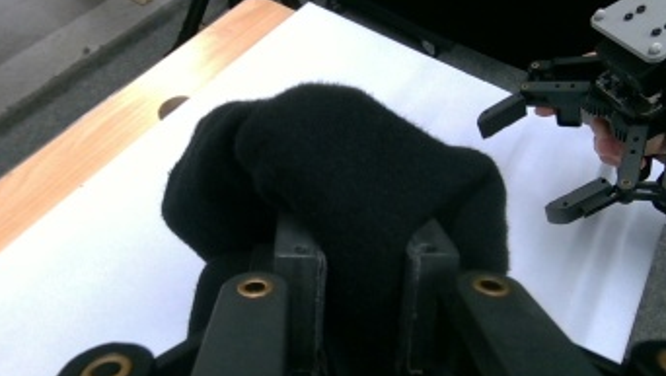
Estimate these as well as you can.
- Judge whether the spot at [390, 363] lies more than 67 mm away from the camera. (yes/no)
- yes
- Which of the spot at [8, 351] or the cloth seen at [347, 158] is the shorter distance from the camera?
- the cloth seen at [347, 158]
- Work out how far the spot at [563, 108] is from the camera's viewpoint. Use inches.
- ~13.6 in
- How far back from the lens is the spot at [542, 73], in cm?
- ~35.9 cm
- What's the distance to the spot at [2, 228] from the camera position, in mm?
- ~402 mm
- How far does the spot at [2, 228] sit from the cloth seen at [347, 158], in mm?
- ~464 mm
